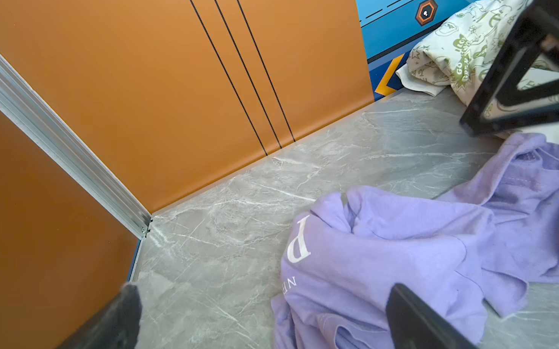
> Tell me the distance from the viewpoint to the surface at (x=68, y=216).
A. 31.3 centimetres
B. 45.0 centimetres
B. 45.0 centimetres
> Which has the lower depth value, the surface at (x=217, y=108) or the surface at (x=356, y=250)?
A. the surface at (x=356, y=250)
B. the surface at (x=217, y=108)
A. the surface at (x=356, y=250)
> How far does the camera sit from the surface at (x=316, y=183)?
A. 6.9 centimetres
B. 45.2 centimetres
C. 24.2 centimetres
D. 13.0 centimetres
B. 45.2 centimetres
> how far the surface at (x=217, y=108) from the surface at (x=255, y=10)
A. 18.9 centimetres
B. 29.5 centimetres
C. 7.8 centimetres
D. 12.2 centimetres
A. 18.9 centimetres
